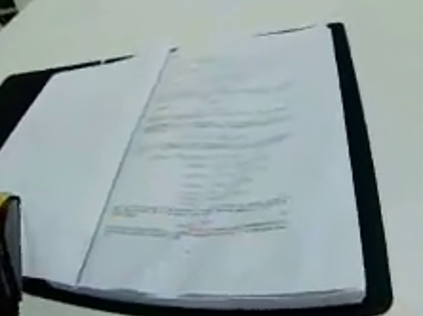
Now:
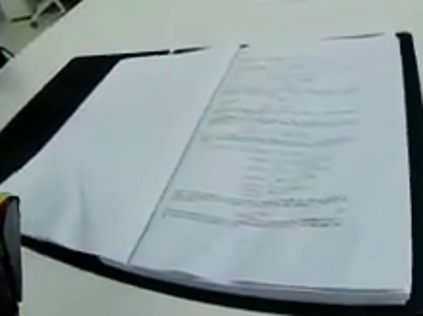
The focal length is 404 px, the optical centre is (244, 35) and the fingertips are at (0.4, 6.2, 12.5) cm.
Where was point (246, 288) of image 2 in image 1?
[196, 300]
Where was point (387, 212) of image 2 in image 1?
[331, 209]
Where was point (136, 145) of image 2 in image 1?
[73, 162]
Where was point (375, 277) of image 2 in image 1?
[326, 277]
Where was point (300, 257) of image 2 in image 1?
[247, 264]
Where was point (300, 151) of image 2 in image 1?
[237, 153]
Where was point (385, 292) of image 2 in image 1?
[338, 292]
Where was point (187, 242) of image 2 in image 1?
[132, 259]
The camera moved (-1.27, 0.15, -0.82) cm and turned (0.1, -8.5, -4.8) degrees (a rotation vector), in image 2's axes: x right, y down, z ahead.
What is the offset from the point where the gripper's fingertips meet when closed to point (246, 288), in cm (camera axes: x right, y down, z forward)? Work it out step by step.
Same point in image 1: (196, 300)
Lens distortion: too large to triangulate
Estimated depth ≈ 20.9 cm
Right of the camera ≈ 0.1 cm
Down from the camera ≈ 15.3 cm
Offset = (right, down, depth) - fingertips = (0.1, 15.3, 20.9) - (0.4, 6.2, 12.5) = (-0.3, 9.1, 8.4) cm
Between the fingers? no
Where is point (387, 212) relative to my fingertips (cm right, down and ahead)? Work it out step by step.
Same point in image 1: (331, 209)
Lens distortion: too large to triangulate
Estimated depth ≈ 23.1 cm
Right of the camera ≈ 9.2 cm
Down from the camera ≈ 11.4 cm
Offset = (right, down, depth) - fingertips = (9.2, 11.4, 23.1) - (0.4, 6.2, 12.5) = (8.8, 5.2, 10.6) cm
Between the fingers? no
